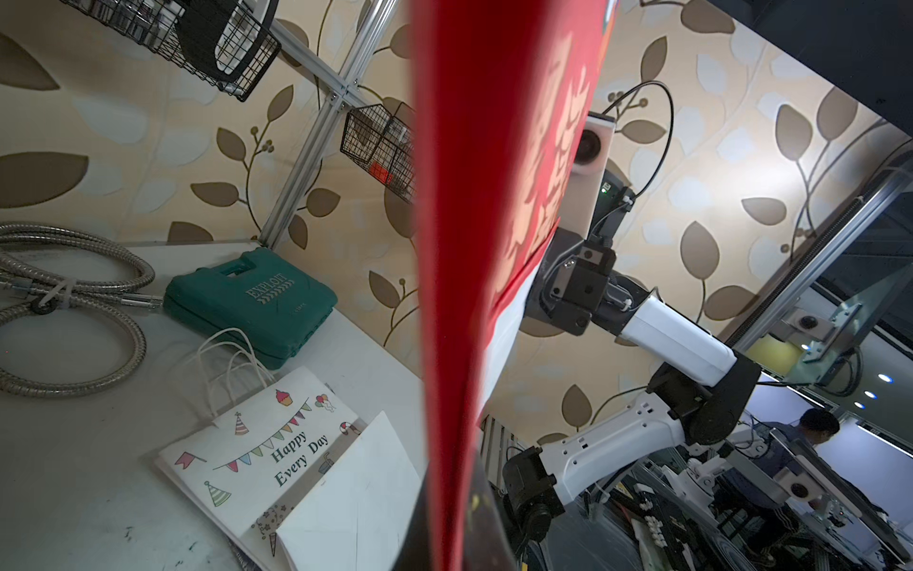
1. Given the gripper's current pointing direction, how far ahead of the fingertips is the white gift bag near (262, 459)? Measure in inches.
Around 7.1in forward.
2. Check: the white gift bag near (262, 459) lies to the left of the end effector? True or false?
true
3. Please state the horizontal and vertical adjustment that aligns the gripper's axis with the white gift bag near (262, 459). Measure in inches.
You'd move 8.8in left and 9.7in down.
